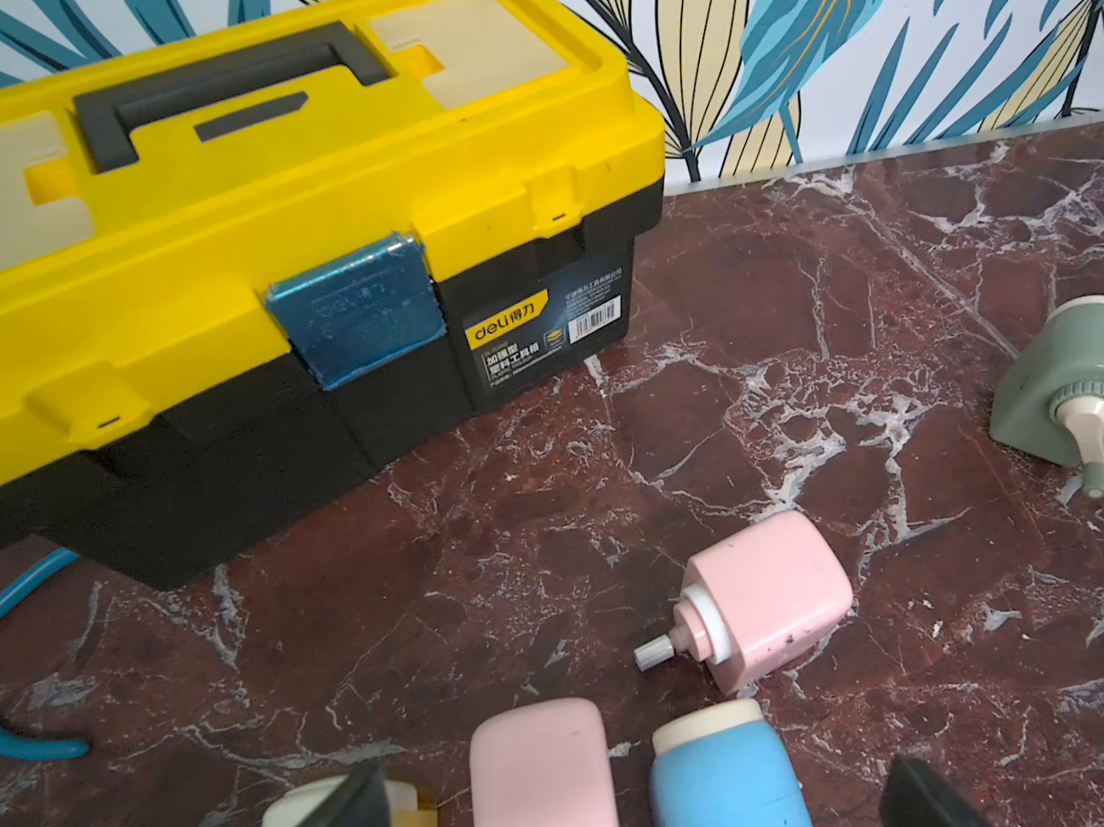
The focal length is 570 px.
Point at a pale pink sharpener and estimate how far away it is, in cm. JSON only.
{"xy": [766, 595], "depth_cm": 25.9}
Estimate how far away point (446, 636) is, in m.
0.323
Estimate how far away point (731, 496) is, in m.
0.371
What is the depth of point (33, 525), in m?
0.233
